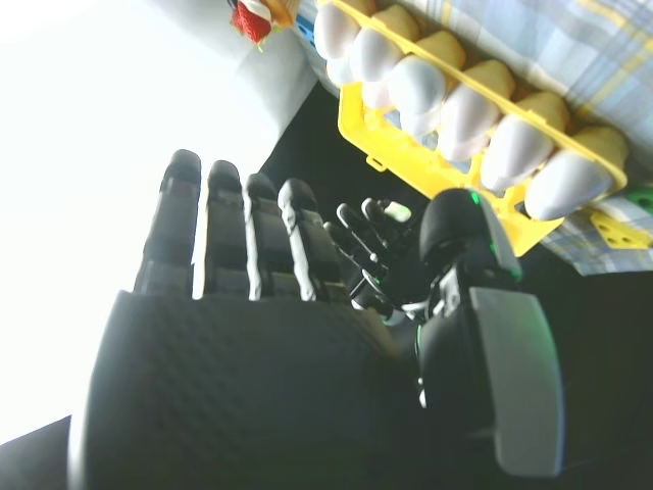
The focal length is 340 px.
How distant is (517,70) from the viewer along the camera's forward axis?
0.24m

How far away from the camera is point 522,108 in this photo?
23.9 cm

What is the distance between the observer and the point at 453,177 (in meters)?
0.43

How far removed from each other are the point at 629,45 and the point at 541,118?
0.223 feet

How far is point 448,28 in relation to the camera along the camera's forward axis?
254mm

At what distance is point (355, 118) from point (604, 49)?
0.29 meters

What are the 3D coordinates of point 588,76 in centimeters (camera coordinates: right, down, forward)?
(15.5, -11.9, 20.3)

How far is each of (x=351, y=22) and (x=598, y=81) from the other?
0.619 feet

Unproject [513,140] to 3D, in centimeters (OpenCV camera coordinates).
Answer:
(13.5, -9.9, 25.7)

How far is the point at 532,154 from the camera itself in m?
0.26

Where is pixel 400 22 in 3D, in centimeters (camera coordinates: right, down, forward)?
(5.0, -19.6, 26.6)

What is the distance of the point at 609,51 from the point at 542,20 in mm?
42

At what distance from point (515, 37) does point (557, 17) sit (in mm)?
34

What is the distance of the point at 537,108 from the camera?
0.772 ft

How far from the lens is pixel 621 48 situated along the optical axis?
0.17m

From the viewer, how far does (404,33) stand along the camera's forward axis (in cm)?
26.9

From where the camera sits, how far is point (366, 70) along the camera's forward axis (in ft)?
0.94
